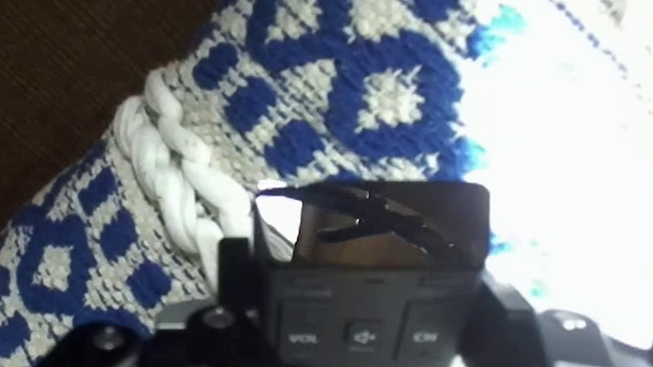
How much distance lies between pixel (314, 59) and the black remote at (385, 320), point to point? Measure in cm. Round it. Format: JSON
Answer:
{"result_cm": 11}
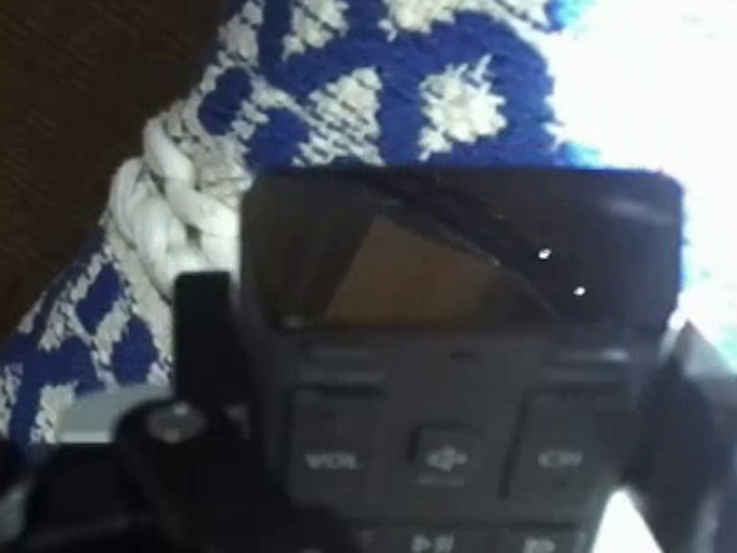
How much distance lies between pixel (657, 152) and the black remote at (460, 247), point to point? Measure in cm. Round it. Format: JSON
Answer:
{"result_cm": 16}
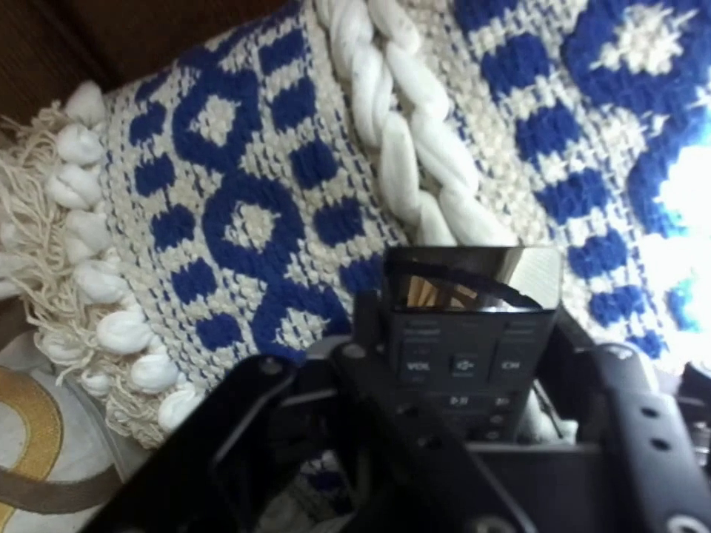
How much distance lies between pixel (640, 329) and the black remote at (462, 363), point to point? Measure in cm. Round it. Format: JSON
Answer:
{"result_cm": 9}
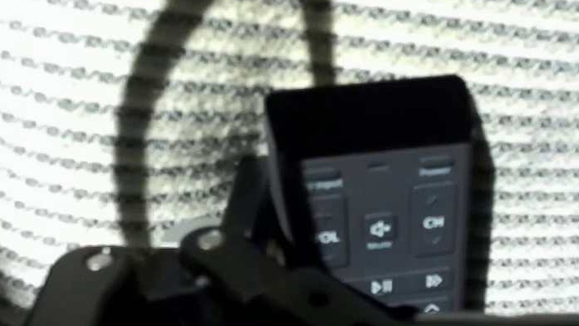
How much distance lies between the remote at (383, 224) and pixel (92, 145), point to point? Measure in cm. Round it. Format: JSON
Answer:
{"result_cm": 7}
